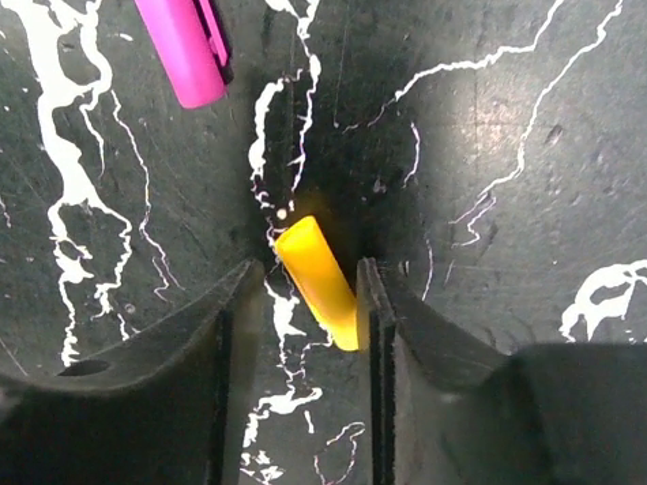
Input: In the camera image, which way should you move to go from the yellow cap near (322, 285) toward the pink cap near (164, 4), right or left?
Output: left
Input: Which has less clearance from the photo's top edge, the pink cap near (164, 4) or the yellow cap near (322, 285)?
Output: the pink cap
Input: In the camera view, does sliding the yellow cap near (322, 285) away from the pink cap near (164, 4) mean moving it left or right?
Output: right
